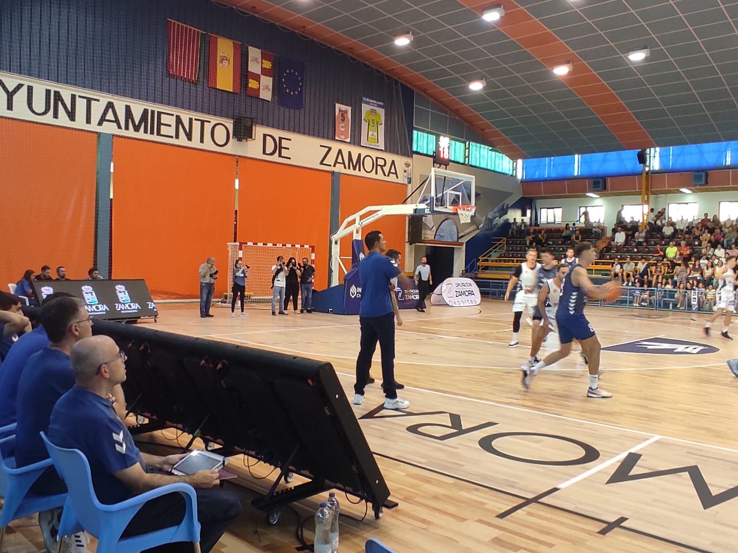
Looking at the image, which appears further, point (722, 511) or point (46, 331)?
point (722, 511)

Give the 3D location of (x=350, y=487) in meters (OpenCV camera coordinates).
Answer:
(-0.11, 1.22, 3.68)

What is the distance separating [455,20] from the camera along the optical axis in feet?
57.5

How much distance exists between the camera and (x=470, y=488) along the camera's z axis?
4.41 meters

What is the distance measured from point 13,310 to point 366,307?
3.25m

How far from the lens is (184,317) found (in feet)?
50.2

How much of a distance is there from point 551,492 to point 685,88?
66.7 ft

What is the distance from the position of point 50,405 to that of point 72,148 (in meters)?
14.5

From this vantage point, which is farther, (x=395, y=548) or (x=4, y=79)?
(x=4, y=79)

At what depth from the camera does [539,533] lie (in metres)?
3.70

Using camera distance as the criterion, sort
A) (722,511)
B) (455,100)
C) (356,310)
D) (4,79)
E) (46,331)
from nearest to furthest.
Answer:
(46,331)
(722,511)
(4,79)
(356,310)
(455,100)

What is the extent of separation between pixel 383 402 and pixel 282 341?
4899mm

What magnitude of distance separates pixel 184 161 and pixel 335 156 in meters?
5.78

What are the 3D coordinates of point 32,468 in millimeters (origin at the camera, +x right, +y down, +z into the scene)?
(-1511, 860, 2847)

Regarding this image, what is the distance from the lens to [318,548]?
328 cm

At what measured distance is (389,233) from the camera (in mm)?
24402

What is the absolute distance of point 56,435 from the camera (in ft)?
8.61

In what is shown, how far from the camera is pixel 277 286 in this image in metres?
17.3

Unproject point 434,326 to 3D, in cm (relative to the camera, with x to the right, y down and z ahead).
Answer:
(152, 117, 1484)

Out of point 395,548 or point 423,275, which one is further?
point 423,275

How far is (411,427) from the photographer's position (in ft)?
19.4

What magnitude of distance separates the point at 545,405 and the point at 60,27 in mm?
14710

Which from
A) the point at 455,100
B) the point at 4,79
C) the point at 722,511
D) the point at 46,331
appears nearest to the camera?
the point at 46,331
